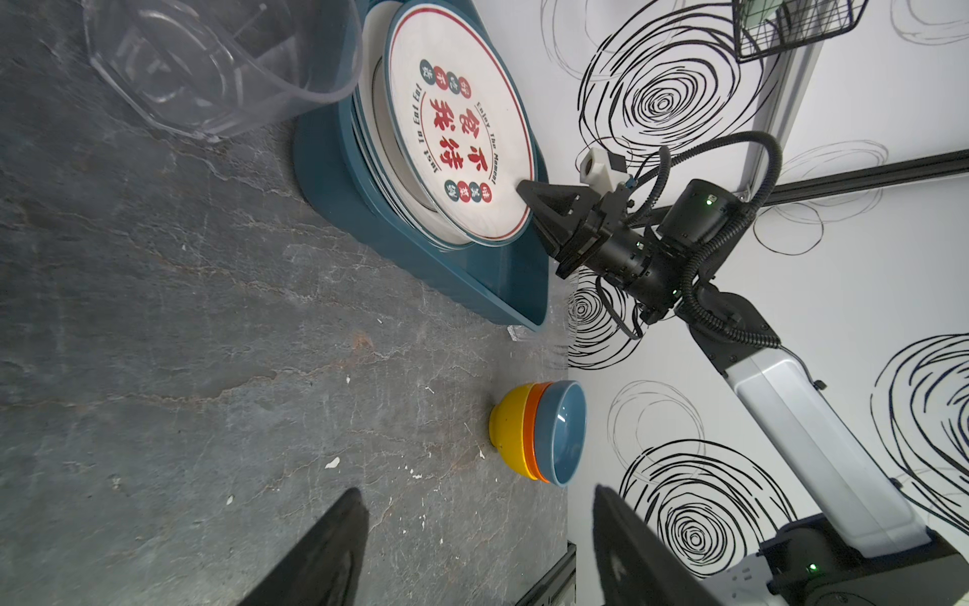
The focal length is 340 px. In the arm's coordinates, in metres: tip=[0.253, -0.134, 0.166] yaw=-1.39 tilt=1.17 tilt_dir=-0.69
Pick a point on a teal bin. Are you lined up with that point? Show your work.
Teal bin: at (496, 279)
Spot straight below the gripper: (194, 445)
Error right in the image: about 0.332 m
Error up in the image: about 0.153 m
Image right, in the arm's axes = (cos(yaw), sin(yaw)) = (cos(-1.39), sin(-1.39)) = (0.180, -0.984)
Image up, in the arm's axes = (-sin(yaw), cos(yaw)) = (0.984, 0.180)
Move = error right * image right + error up * image up = 0.332 * (0.180, -0.984) + 0.153 * (0.984, 0.180) = (0.210, -0.299) m
Target = tip + move = (0.253, -0.134) + (0.210, -0.299) = (0.463, -0.433) m
Length of the move = sqrt(0.210^2 + (-0.299)^2) = 0.365 m
Lined up (within 0.02 m)? 0.365 >= 0.02, so no
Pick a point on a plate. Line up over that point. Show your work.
Plate: at (452, 95)
Spot straight below the gripper: (194, 445)
Error right in the image: about 0.141 m
Error up in the image: about 0.266 m
Image right, in the arm's axes = (cos(yaw), sin(yaw)) = (cos(-1.39), sin(-1.39)) = (0.180, -0.984)
Image up, in the arm's axes = (-sin(yaw), cos(yaw)) = (0.984, 0.180)
Move = error right * image right + error up * image up = 0.141 * (0.180, -0.984) + 0.266 * (0.984, 0.180) = (0.287, -0.091) m
Target = tip + move = (0.253, -0.134) + (0.287, -0.091) = (0.540, -0.225) m
Length of the move = sqrt(0.287^2 + (-0.091)^2) = 0.301 m
Lined up before the move (within 0.02 m)? 0.301 >= 0.02, so no
